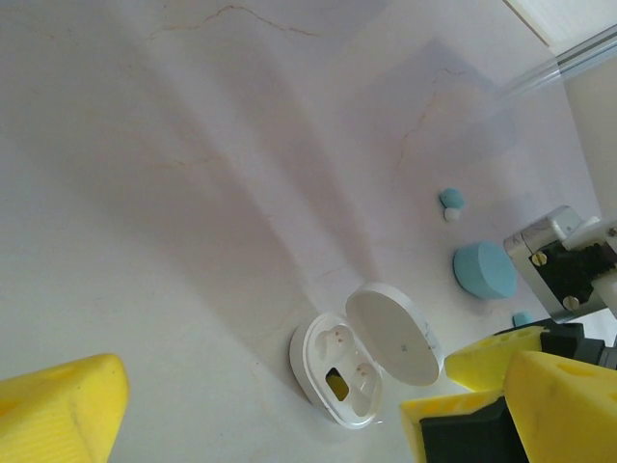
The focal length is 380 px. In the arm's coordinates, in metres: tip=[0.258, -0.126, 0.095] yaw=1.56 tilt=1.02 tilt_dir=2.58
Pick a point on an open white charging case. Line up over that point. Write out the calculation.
Open white charging case: pixel (335, 378)
Spot straight below the gripper: (183, 374)
Offset right in the image ≈ 0.069 m
Offset up in the image ≈ -0.002 m
Image right, in the arm's axes = (cos(yaw), sin(yaw)) = (cos(1.56), sin(1.56)) = (0.011, 1.000)
Image up, in the arm's axes = (-sin(yaw), cos(yaw)) = (-1.000, 0.011)
Move = offset right × image right + offset up × image up = 0.069 × (0.011, 1.000) + (-0.002) × (-1.000, 0.011) = (0.003, 0.069) m
Target = tip + move = (0.258, -0.126) + (0.003, 0.069) = (0.261, -0.057) m
Length of the move = √(0.003² + 0.069²) = 0.069 m
Lined up already (within 0.02 m)? 0.069 ≥ 0.02, so no
